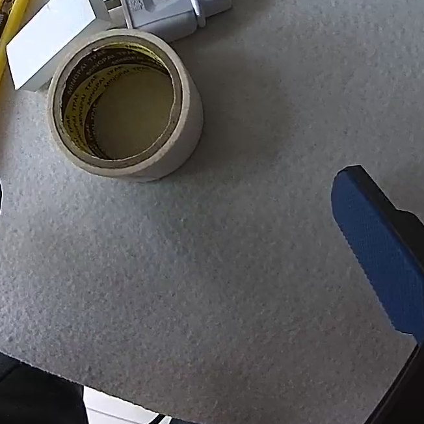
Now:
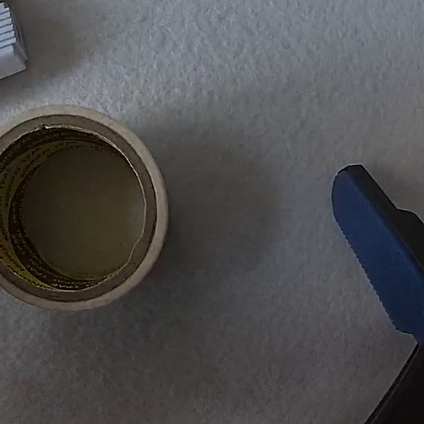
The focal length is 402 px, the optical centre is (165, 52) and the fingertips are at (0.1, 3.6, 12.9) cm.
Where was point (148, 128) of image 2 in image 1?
[332, 52]
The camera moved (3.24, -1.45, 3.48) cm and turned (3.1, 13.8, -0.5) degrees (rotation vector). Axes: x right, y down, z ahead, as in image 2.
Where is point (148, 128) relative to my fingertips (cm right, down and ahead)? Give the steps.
In image 1: (332, 52)
Lens distortion: too large to triangulate
Depth by eye ≈ 11.8 cm
Right of the camera = (x - centre x) · depth / focal length = (148 - 165) · 11.8 / 402 = -0.5 cm
Down from the camera = (y - centre y) · depth / focal length = (128 - 52) · 11.8 / 402 = 2.2 cm
Offset = (right, down, depth) - fingertips = (-0.5, 2.2, 11.8) - (0.1, 3.6, 12.9) = (-0.6, -1.4, -1.1) cm
Between the fingers? maybe
